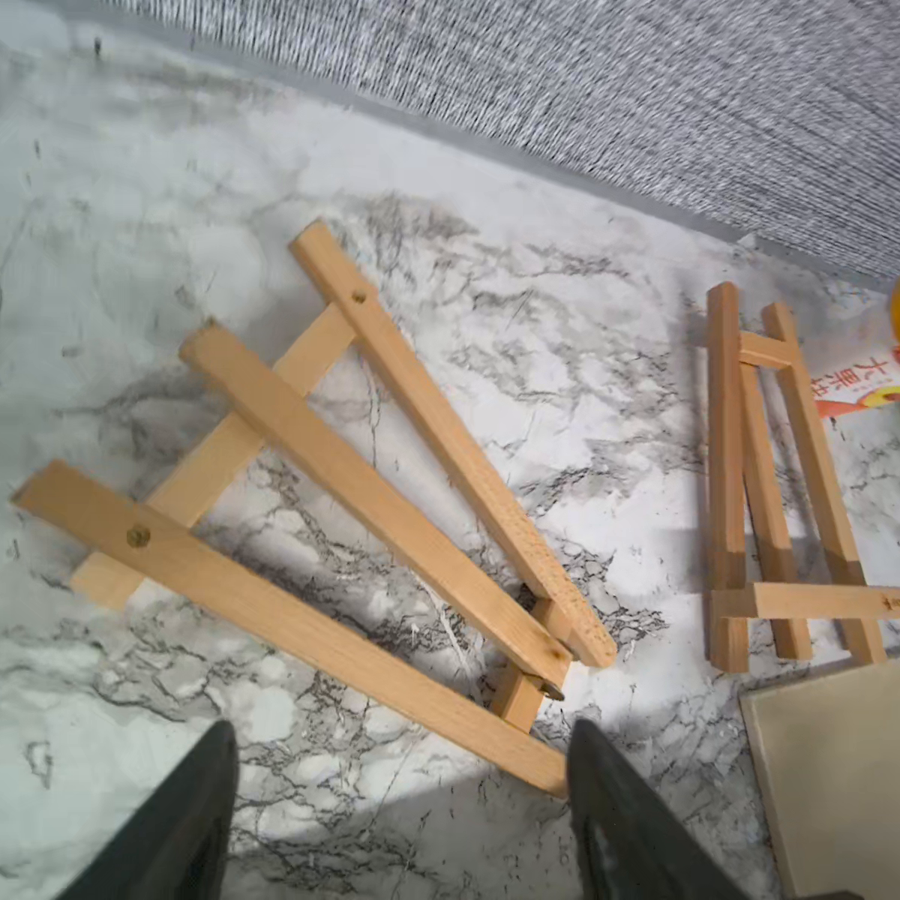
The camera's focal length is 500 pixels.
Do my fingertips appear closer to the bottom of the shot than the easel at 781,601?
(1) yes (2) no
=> 1
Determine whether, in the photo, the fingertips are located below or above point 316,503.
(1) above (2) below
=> 2
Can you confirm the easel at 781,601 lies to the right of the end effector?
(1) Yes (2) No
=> 1
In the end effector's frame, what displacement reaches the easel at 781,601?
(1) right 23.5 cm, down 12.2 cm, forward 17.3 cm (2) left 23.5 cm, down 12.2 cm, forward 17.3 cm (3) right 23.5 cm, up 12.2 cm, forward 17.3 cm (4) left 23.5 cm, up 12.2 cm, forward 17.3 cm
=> 1
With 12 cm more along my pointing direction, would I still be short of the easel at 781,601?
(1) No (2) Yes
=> 2
